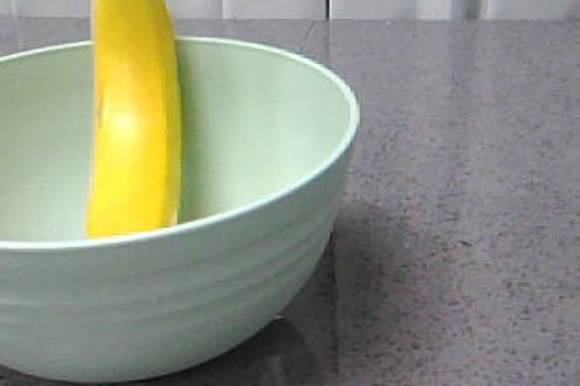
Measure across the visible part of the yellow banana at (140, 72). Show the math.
True size ≈ 3.8 cm
Opposite edges: (94, 72), (178, 72)
Size in the image = 178 - 94 = 84 px
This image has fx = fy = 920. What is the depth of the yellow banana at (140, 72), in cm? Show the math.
Depth = focal length * true size / size in the image = 920 * 3.8 / 84 = 41.6 cm
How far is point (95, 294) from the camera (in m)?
0.292
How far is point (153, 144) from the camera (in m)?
0.401
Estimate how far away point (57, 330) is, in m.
0.304
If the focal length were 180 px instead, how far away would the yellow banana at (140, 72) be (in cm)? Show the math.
Depth = focal length * true size / size in the image = 180 * 3.8 / 84 = 8.1 cm
